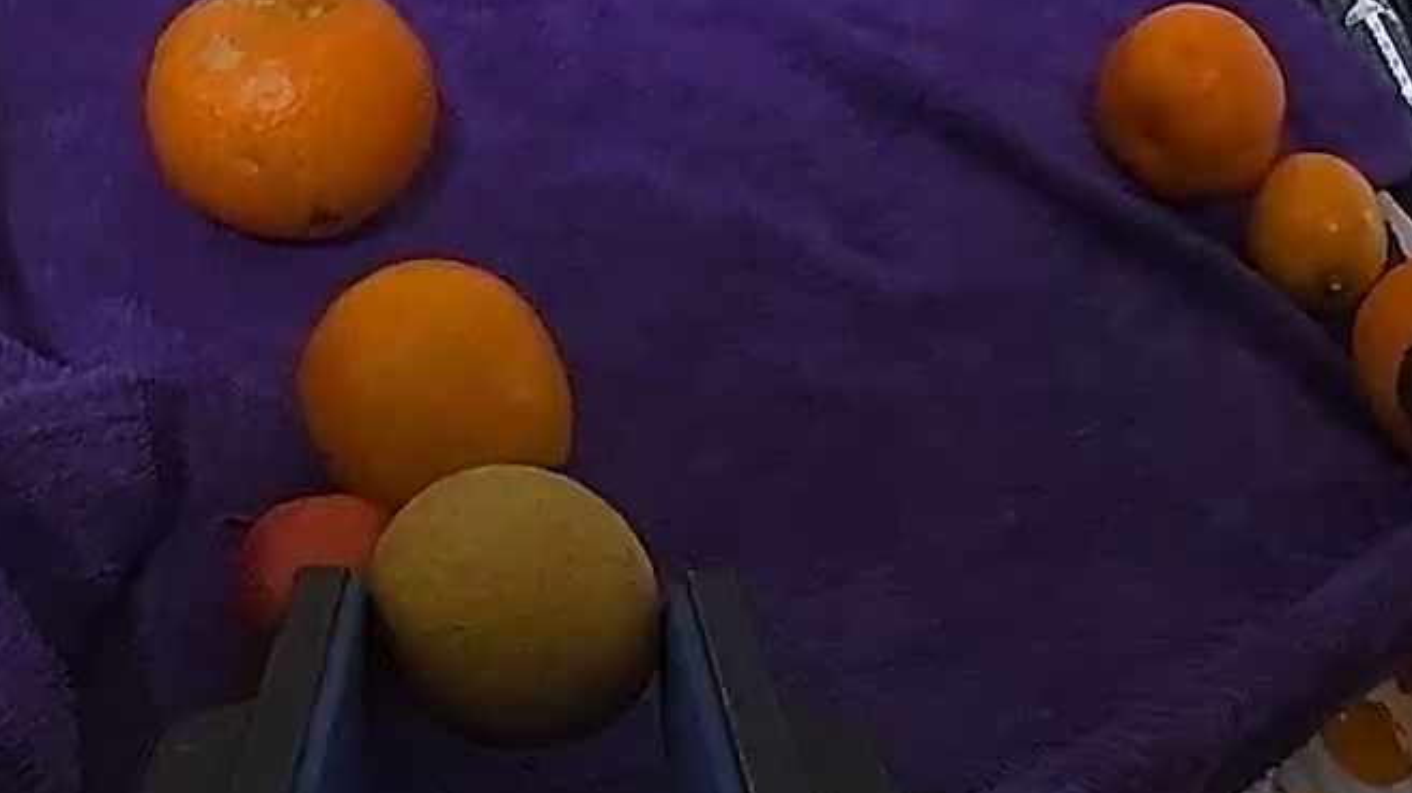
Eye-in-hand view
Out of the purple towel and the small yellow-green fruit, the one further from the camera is the purple towel.
